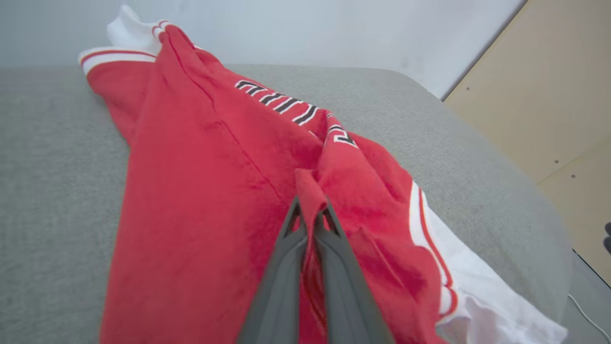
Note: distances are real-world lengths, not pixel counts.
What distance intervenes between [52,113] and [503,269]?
16.19 inches

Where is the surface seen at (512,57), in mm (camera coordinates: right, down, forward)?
(835, -433, 900)

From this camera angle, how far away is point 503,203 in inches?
11.88

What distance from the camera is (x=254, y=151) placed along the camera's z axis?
0.539 ft

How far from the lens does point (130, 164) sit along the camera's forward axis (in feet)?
0.475

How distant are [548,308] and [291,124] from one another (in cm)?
30.3

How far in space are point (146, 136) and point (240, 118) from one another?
61 mm

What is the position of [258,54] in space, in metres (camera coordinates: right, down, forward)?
(-0.099, -0.245, 0.517)

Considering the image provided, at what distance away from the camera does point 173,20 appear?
386mm

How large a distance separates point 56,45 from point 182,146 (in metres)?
0.369

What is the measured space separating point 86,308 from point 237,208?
8.1cm

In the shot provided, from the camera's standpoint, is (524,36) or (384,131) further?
(524,36)

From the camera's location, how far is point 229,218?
13.6cm

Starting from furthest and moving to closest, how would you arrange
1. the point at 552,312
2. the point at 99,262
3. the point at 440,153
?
the point at 440,153 → the point at 552,312 → the point at 99,262

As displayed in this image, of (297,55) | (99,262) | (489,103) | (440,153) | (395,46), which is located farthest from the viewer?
(489,103)

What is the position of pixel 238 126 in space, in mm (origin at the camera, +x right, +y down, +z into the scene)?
(-47, -28, 170)

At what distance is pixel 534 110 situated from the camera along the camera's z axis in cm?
89.5

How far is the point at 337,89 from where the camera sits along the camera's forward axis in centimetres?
35.8

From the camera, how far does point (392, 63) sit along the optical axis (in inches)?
31.58

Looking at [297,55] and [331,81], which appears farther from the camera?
[297,55]

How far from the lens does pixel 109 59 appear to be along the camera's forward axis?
17.5cm

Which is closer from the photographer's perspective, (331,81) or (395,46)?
(331,81)

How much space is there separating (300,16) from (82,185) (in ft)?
1.679
